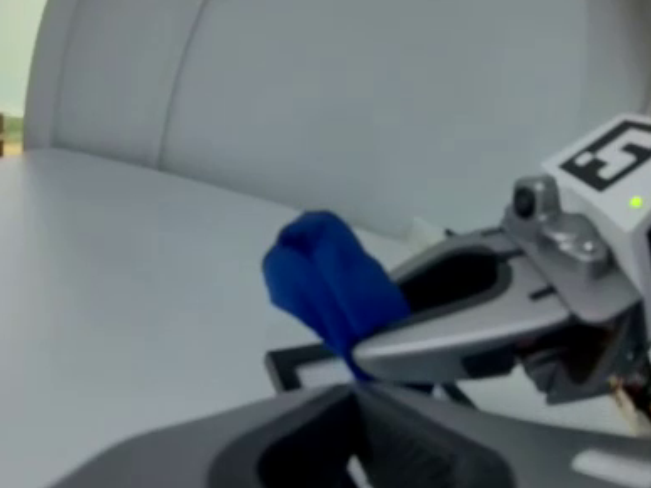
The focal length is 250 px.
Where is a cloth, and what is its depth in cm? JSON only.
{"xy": [330, 280], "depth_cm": 11.7}
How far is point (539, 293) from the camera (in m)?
0.099
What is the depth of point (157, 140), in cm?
44.3
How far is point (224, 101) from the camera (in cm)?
44.9
